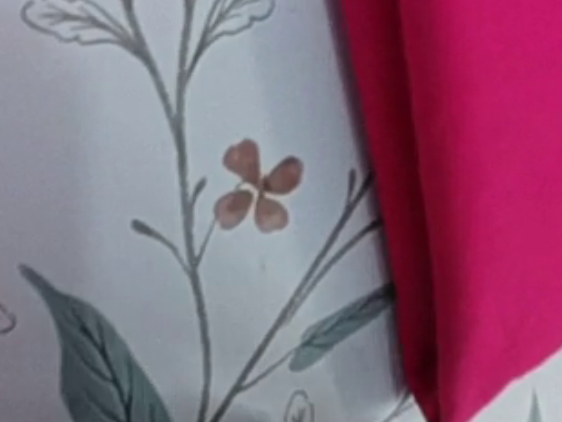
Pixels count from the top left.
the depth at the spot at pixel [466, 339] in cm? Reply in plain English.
The distance between the camera and the spot at pixel [466, 339] comes out to 10.0 cm.
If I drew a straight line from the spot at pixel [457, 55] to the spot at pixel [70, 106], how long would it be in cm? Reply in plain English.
A straight line from the spot at pixel [457, 55] to the spot at pixel [70, 106] would be 5.5 cm long.
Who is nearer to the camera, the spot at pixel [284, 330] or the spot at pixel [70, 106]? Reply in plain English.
Depth-wise, of the spot at pixel [284, 330] and the spot at pixel [70, 106], the nearer is the spot at pixel [70, 106].
